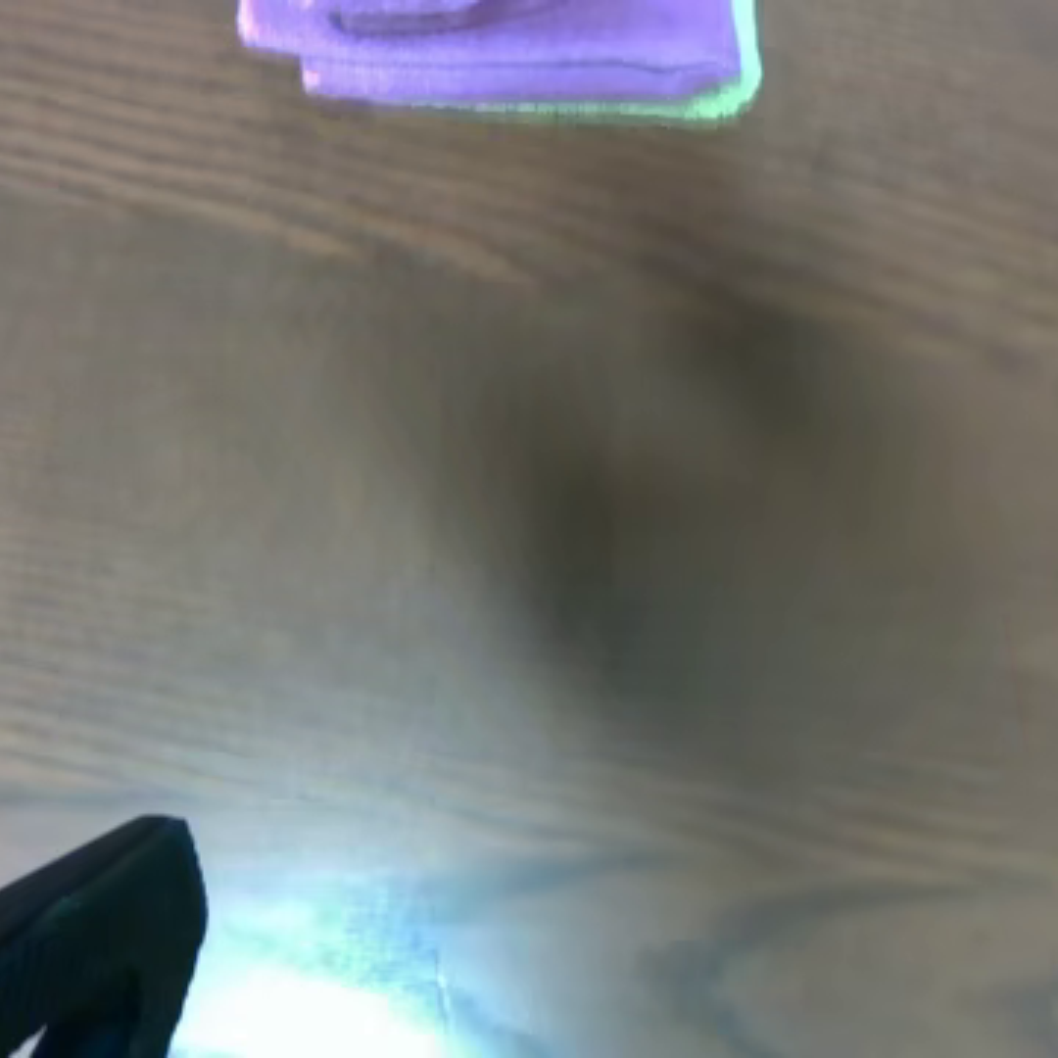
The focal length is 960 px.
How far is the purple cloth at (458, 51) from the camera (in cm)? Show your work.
Physical size ≈ 14.7 cm
Endpoints: (280, 51), (736, 51)
Size in the image = 736 - 280 = 456 px
Depth = focal length · physical size / size in the image = 960 · 14.7 / 456 = 30.9 cm
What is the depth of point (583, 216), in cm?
34.0
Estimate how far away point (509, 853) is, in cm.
29.2
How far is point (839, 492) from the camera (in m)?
0.330
